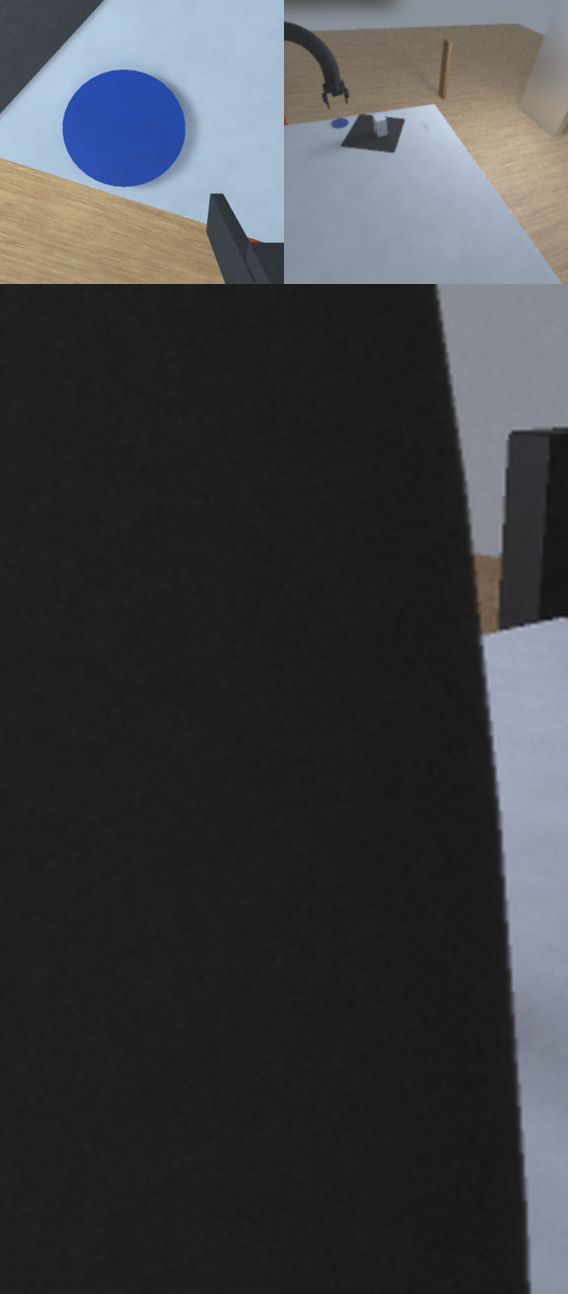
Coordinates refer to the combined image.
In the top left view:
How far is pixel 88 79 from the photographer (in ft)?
0.673

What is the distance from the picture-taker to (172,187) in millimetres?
238

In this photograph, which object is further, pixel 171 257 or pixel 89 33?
pixel 171 257

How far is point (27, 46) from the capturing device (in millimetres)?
194

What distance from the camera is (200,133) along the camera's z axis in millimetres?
223

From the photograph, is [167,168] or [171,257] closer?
[167,168]

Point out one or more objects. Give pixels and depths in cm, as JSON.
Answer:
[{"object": "coaster", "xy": [123, 128], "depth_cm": 21.5}]

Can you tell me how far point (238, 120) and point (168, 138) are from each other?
5.2cm

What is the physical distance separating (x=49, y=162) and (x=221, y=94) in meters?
0.137

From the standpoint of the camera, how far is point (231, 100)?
0.215 m

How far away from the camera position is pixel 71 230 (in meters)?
1.066

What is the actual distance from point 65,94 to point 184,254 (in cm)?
104.4

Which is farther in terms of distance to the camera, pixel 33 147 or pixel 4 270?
pixel 4 270

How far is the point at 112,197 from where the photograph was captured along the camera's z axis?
1.024 metres

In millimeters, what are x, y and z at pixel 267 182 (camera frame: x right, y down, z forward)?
(99, 32, 240)

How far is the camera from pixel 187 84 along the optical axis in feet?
0.688

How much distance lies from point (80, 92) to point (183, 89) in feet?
0.236

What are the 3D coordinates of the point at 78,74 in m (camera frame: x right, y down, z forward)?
(-0.044, -0.047, 0.203)
